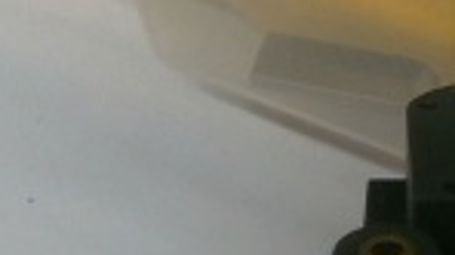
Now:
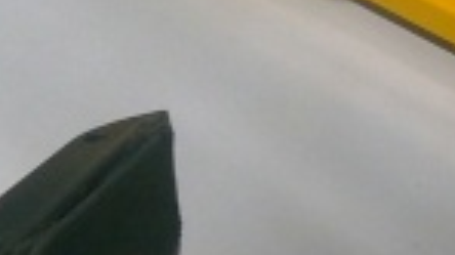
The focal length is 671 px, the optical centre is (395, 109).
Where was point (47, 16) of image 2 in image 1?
out of view
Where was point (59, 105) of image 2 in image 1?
out of view
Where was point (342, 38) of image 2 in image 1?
out of view
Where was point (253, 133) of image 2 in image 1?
out of view
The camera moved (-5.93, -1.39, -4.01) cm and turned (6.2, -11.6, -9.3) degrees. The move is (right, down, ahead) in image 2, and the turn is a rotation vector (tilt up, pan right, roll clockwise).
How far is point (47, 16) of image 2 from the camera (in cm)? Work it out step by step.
Same point in image 1: out of view, so can't triangulate
Depth by eye ≈ 25.8 cm
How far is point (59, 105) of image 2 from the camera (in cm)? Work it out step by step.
Same point in image 1: out of view, so can't triangulate
Depth by eye ≈ 23.1 cm
